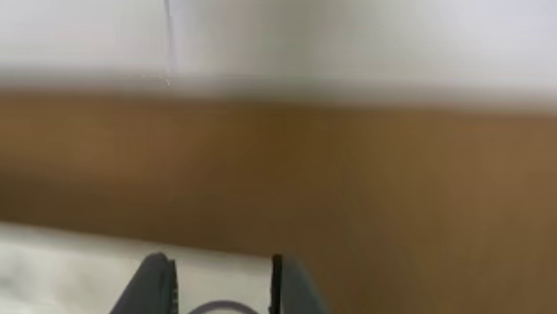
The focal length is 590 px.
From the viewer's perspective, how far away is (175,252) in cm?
31.0

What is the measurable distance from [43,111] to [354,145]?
0.188 m

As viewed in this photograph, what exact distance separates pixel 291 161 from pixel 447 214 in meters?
0.090

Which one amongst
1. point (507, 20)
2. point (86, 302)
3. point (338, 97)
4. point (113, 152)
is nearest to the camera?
point (86, 302)

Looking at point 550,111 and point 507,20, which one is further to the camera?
point 550,111

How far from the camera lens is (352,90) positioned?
13.76 inches

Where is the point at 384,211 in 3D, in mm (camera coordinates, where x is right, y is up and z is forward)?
(58, -29, 331)

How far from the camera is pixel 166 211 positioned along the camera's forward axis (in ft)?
1.049

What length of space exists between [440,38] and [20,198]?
0.244 meters

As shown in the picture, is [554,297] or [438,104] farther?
[438,104]

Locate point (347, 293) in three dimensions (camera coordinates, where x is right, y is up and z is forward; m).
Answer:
(0.034, -0.069, 0.308)

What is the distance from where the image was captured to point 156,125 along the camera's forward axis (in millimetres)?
343

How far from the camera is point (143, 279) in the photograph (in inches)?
3.54

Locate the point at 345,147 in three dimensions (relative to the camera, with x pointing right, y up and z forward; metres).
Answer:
(0.038, 0.006, 0.347)

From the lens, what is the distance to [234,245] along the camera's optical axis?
31.5 cm

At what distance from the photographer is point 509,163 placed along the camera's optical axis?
1.148 feet

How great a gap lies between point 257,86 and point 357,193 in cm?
8.5

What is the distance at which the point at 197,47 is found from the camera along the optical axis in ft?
1.039

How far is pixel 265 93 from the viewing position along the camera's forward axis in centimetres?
35.4

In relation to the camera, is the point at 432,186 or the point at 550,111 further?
the point at 550,111

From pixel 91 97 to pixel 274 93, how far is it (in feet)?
0.367

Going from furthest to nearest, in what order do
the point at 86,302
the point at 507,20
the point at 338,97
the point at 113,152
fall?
the point at 338,97 → the point at 113,152 → the point at 507,20 → the point at 86,302

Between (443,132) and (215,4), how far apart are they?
159 mm
